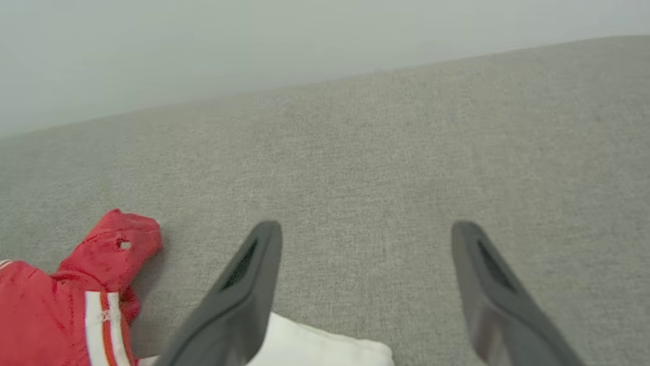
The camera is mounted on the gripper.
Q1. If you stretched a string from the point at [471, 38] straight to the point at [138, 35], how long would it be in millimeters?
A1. 446 millimeters

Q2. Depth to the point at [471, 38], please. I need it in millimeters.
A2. 573 millimeters

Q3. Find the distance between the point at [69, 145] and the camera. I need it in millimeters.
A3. 447 millimeters

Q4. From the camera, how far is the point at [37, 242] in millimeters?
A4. 327 millimeters

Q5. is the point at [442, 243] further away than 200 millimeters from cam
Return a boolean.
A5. true

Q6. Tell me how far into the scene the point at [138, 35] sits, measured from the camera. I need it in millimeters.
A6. 601 millimeters

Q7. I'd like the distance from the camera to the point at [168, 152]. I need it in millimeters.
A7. 384 millimeters

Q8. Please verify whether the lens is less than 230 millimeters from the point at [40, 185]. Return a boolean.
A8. false

